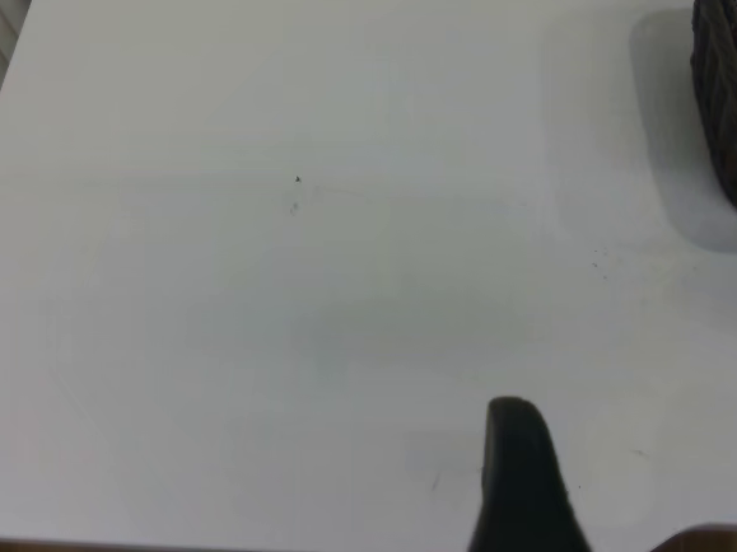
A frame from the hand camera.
Of pixel x=596, y=427 and pixel x=414, y=219, the one farther from the camera is pixel x=414, y=219.
The z-distance from the camera to pixel x=390, y=220 is 49.2 centimetres.
For pixel x=259, y=411 versus pixel x=527, y=157, the deeper object is pixel x=527, y=157.
From where the picture was taken, pixel x=248, y=207 is about 49.8 centimetres away.
